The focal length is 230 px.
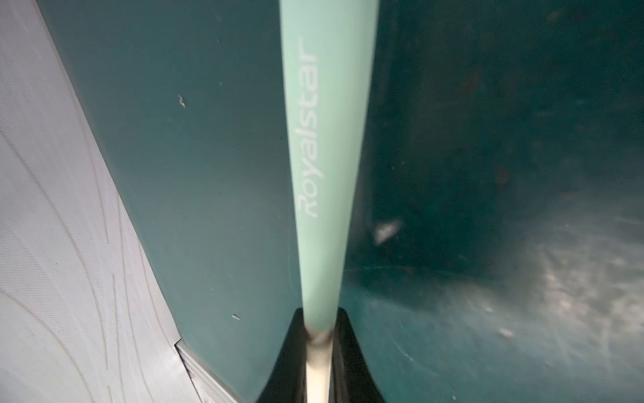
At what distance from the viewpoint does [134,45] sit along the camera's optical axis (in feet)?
0.387

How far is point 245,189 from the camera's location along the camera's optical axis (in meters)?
0.115

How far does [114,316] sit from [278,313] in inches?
11.23

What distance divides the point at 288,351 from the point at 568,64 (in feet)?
0.309

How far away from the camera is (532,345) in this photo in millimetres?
68

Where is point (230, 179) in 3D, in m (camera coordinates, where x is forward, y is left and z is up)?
(0.118, 0.046, 0.007)

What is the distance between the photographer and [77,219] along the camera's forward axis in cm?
23.7

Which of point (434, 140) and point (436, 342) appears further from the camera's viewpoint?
point (436, 342)

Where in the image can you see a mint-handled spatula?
(327, 140)

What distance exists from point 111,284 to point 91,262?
0.124 feet

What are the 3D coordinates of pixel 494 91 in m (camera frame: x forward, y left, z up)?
(0.051, -0.040, 0.022)

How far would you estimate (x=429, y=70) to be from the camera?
5.6cm

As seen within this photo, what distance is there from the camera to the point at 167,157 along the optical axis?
0.146 m

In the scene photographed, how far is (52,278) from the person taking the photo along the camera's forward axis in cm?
23.2

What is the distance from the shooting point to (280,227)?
0.111m

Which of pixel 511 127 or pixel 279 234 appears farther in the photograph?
pixel 279 234

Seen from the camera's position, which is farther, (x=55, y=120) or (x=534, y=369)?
(x=55, y=120)

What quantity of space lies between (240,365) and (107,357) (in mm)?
203
